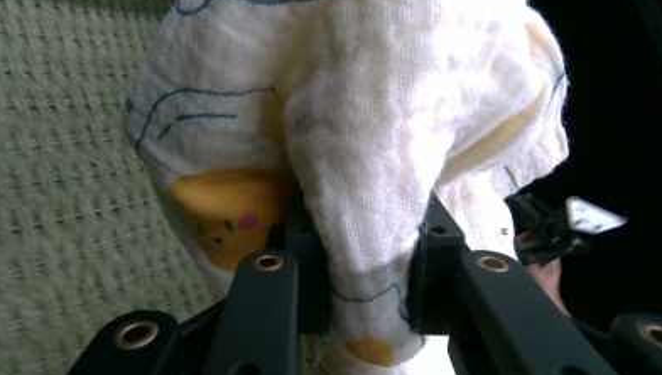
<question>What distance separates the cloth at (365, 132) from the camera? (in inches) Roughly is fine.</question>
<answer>Roughly 3 in.</answer>
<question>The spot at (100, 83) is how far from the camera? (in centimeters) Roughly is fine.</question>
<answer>It's 29 cm away.</answer>
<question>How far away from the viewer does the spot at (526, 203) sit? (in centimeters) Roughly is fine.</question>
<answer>Close to 59 cm.</answer>
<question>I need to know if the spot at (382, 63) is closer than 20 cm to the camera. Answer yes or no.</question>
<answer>Yes.</answer>
